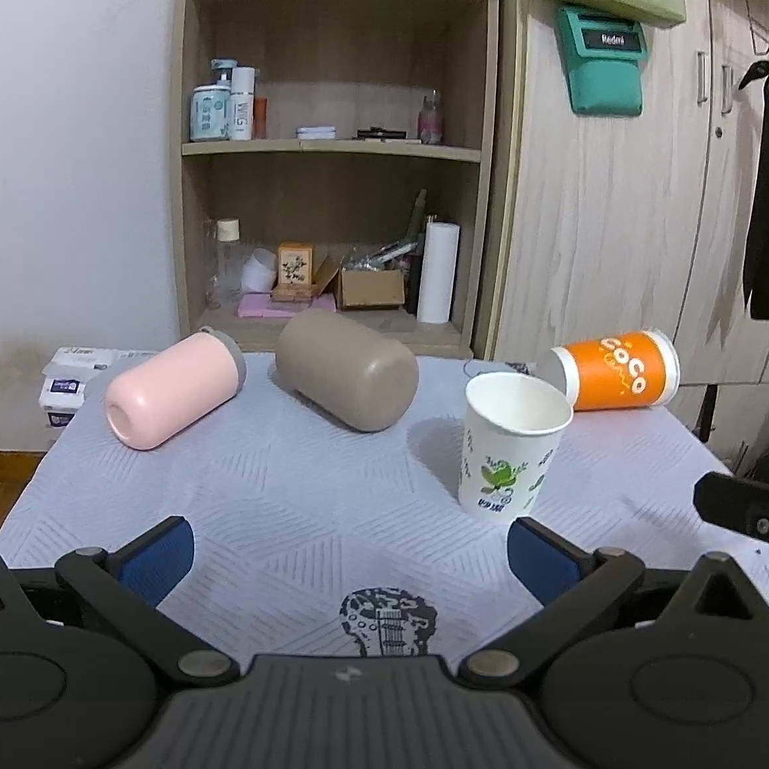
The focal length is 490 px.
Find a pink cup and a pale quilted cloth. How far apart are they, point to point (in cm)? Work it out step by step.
Pink cup: pixel (173, 397), depth ≈ 33.4 cm
Pale quilted cloth: pixel (287, 501), depth ≈ 30.2 cm
Gap across the image ≈ 10.8 cm
Depth gap = 33.4 - 30.2 = 3.2 cm
Total distance = sqrt(gap across the image^2 + depth gap^2) = sqrt(10.8^2 + 3.2^2) = 11.3 cm
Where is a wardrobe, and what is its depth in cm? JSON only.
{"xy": [636, 231], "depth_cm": 65.6}
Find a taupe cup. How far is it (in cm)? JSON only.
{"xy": [347, 369], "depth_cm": 35.0}
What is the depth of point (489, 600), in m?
0.238
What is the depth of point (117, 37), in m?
0.753
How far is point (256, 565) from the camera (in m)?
0.253
